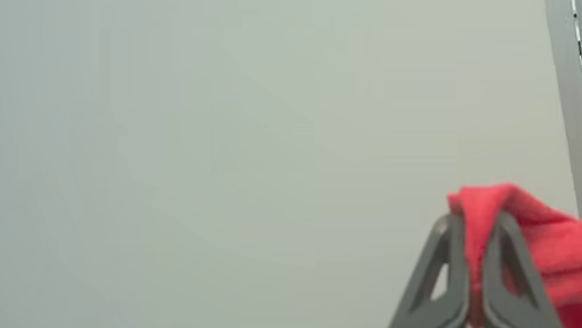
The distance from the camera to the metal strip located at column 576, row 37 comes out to 563 millimeters.
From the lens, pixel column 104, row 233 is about 682 millimeters away.
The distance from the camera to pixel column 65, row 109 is 674 millimeters.
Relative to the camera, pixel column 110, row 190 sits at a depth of 675 millimeters.
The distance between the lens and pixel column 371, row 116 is 612 millimeters.
